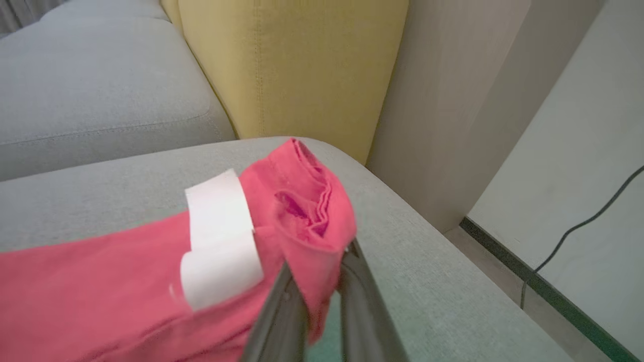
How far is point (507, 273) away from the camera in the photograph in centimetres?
65.4

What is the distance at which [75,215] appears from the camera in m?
0.196

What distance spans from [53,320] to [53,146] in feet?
1.215

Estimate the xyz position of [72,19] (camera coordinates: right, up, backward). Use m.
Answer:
(-0.957, 0.699, -0.877)

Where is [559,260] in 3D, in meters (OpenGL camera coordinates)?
(0.565, -0.141, -0.571)

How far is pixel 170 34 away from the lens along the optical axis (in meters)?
0.841

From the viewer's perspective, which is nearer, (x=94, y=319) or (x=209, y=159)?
(x=94, y=319)

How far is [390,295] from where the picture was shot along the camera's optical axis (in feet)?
0.597

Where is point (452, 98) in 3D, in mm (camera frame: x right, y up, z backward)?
(227, 180, -428)

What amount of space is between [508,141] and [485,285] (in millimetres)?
470

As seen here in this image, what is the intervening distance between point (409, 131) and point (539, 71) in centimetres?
23.4

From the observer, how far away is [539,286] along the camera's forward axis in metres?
0.615

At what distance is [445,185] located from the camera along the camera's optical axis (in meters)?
0.511

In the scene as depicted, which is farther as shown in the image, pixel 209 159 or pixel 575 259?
pixel 575 259

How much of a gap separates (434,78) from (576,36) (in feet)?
0.854

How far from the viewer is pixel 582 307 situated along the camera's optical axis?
55.7 centimetres

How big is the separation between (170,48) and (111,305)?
2.626ft

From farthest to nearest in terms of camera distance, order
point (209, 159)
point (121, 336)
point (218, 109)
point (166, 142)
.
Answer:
point (218, 109) > point (166, 142) > point (209, 159) > point (121, 336)

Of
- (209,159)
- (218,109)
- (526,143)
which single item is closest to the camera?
(209,159)

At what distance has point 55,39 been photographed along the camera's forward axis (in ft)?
2.076

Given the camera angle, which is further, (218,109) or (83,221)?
(218,109)

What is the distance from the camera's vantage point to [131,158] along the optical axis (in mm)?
284

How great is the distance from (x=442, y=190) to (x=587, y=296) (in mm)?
437
